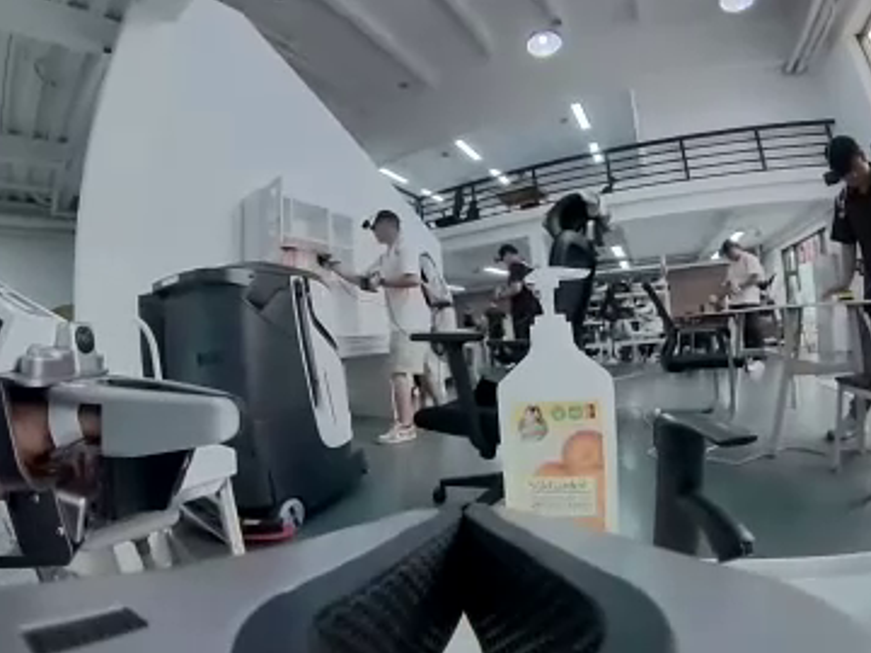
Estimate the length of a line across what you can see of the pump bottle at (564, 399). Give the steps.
Real size ≈ 9.3 cm
Edge pixels: (499, 402), (613, 397)
Apparent size = sqrt((613 - 499)^2 + (402 - 397)^2) = 114 px
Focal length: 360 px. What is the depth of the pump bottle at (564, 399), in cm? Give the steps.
Depth = focal length * real size / apparent size = 360 * 9.3 / 114 = 29.4 cm
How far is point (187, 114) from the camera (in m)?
1.977
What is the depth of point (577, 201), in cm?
110.7
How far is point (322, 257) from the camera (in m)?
2.890
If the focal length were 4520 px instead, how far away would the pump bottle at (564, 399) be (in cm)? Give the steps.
Depth = focal length * real size / apparent size = 4520 * 9.3 / 114 = 368.7 cm
